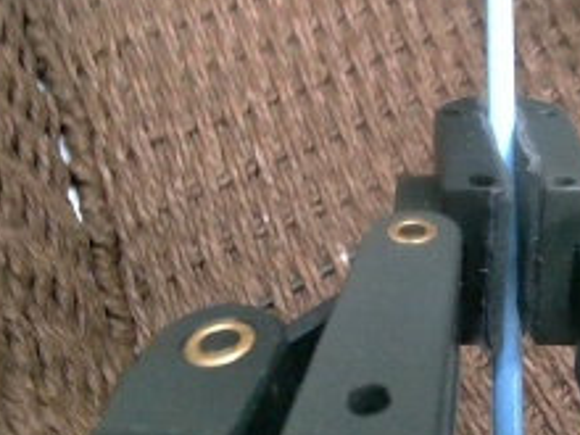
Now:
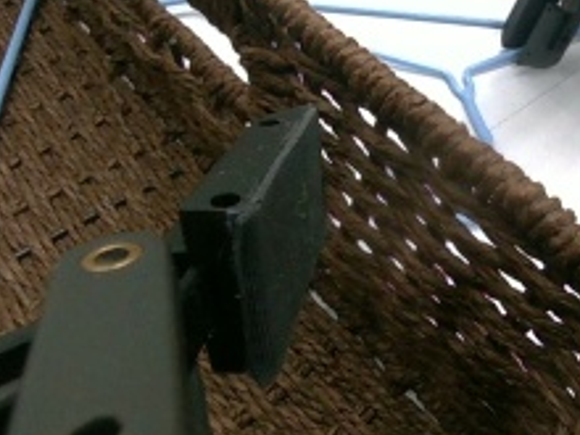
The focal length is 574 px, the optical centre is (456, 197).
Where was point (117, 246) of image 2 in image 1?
on the gripper
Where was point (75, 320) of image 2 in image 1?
on the gripper
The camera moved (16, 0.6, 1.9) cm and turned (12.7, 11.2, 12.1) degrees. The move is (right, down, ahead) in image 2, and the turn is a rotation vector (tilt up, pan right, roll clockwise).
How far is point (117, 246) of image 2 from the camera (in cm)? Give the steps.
Match in image 1: it moves with the camera, so can't triangulate
Estimated depth ~ 7.5 cm
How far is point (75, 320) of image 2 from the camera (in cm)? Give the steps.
Match in image 1: it moves with the camera, so can't triangulate
Estimated depth ~ 6.2 cm
